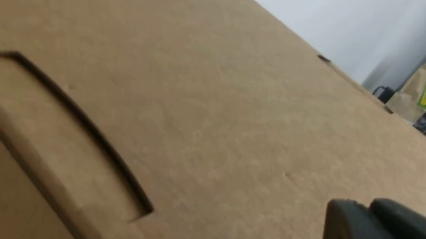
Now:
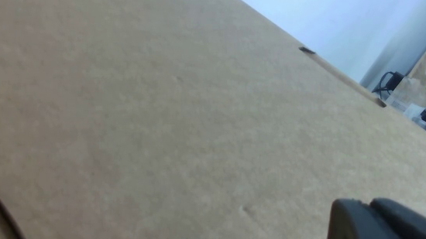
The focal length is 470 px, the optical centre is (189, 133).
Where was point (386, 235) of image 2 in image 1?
on the gripper
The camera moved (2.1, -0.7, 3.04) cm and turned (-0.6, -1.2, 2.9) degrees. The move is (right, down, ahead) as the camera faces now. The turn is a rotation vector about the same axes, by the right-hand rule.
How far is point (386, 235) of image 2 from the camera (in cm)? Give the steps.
Same point in image 1: it moves with the camera, so can't triangulate
Depth ≈ 9.5 cm
